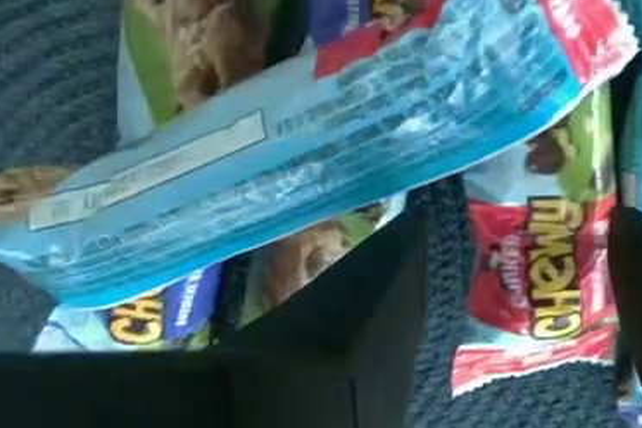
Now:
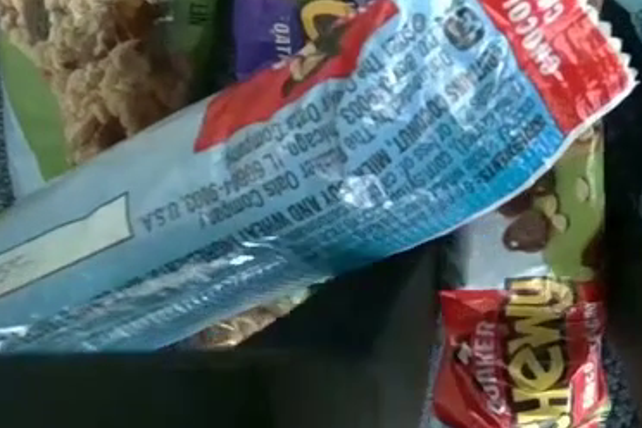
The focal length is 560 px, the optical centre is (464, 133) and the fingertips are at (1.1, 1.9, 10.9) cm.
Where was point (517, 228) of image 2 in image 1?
[536, 154]
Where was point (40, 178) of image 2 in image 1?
[149, 118]
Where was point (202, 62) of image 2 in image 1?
[275, 24]
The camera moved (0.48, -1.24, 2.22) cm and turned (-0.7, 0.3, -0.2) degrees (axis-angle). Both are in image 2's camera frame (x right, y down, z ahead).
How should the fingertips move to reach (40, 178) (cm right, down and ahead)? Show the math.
Match in image 1: (149, 118)
Lens distortion: small
Corrected for the turn = (149, 118) rotated by (0.7, -0.3, 0.2) degrees = (145, 110)
Disparity in x = 145 - 40 = 105 px
Pixels from centre = 145 - 464 = -319 px
Depth = (focal length * move right - pixels from centre * move ahead) / disparity = (560 * 0.48 - (-319) * 2.22) / 105 = (268.8 - (-708.18)) / 105 = 976.98 / 105 = 9.3 cm
Right of the camera: about -7.2 cm
Down from the camera: about 0.8 cm
From the fingertips = (right, down, depth) - fingertips = (-7.2, 0.8, 9.3) - (1.1, 1.9, 10.9) = (-8.3, -1.1, -1.6) cm
Between the fingers? no
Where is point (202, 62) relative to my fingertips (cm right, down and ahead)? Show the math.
Match in image 1: (275, 24)
Lens distortion: small
Corrected for the turn = (275, 24) rotated by (0.7, -0.3, 0.2) degrees = (272, 16)
Disparity in x = 272 - 202 = 70 px
Pixels from centre = 272 - 464 = -192 px
Depth = (focal length * move right - pixels from centre * move ahead) / disparity = (560 * 0.48 - (-192) * 2.22) / 70 = (268.8 - (-426.24)) / 70 = 695.04 / 70 = 9.9 cm
Right of the camera = (x - centre x) * depth / focal length = (202 - 464) * 9.9 / 560 = -4.6 cm
Down from the camera = (y - centre y) * depth / focal length = (62 - 133) * 9.9 / 560 = -1.3 cm
From the fingertips = (right, down, depth) - fingertips = (-4.6, -1.3, 9.9) - (1.1, 1.9, 10.9) = (-5.7, -3.2, -1.0) cm
Between the fingers? no
